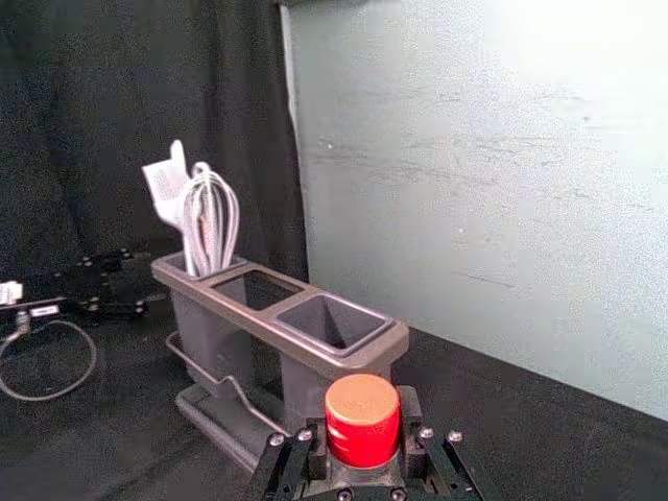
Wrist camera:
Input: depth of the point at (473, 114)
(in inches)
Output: 27.6 inches
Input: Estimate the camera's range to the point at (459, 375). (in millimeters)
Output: 461 millimeters
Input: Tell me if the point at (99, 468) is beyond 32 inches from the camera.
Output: no
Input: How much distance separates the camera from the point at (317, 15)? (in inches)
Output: 32.7 inches
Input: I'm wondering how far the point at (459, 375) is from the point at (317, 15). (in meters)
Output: 0.744 meters
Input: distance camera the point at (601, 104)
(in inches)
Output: 23.0 inches
